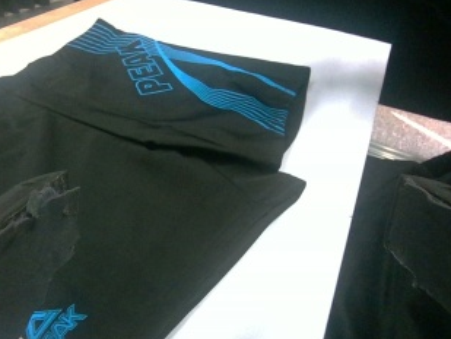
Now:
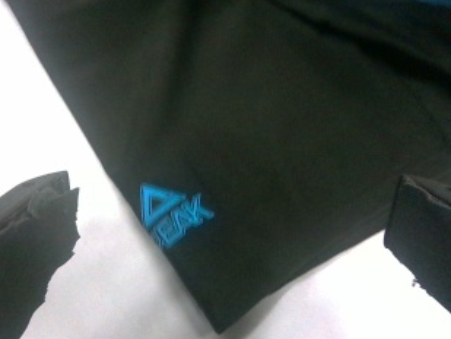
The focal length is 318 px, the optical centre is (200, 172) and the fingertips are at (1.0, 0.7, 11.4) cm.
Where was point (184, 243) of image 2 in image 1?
out of view
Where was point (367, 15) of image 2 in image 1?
[178, 130]
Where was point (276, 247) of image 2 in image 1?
[139, 324]
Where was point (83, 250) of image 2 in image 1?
out of view
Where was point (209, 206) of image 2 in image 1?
[82, 310]
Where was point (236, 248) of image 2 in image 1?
[107, 336]
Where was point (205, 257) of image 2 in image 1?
out of view
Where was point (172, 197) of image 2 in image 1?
[51, 314]
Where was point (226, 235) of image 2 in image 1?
[98, 329]
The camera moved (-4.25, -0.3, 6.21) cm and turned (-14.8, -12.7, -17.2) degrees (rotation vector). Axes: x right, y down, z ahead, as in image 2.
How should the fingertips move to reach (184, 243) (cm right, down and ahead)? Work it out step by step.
Same point in image 1: out of view, so can't triangulate
Depth by eye: about 13.4 cm
Right of the camera = (x - centre x) * depth / focal length = (184 - 200) * 13.4 / 318 = -0.7 cm
Down from the camera = (y - centre y) * depth / focal length = (243 - 172) * 13.4 / 318 = 3.0 cm
From the fingertips = (right, down, depth) - fingertips = (-0.7, 3.0, 13.4) - (1.0, 0.7, 11.4) = (-1.7, 2.3, 2.0) cm
Between the fingers? no
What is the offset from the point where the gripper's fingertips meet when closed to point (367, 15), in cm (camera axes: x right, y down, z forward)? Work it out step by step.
Same point in image 1: (178, 130)
Lens distortion: small
With the camera's turn undone = (178, 130) rotated by (14.8, 12.7, 17.2) degrees = (277, 47)
Disparity in x = 277 - 367 = -90 px
Pixels from centre = 277 - 200 = 77 px
Depth = (focal length * move right - pixels from centre * move ahead) / disparity = (318 * (-4.25) - 77 * 6.21) / (-90) = (-1351.5 - 478.17) / (-90) = -1829.67 / (-90) = 20.3 cm
Right of the camera: about 10.8 cm
Down from the camera: about -10.2 cm
From the fingertips = (right, down, depth) - fingertips = (10.8, -10.2, 20.3) - (1.0, 0.7, 11.4) = (9.8, -10.9, 8.9) cm
Between the fingers? no
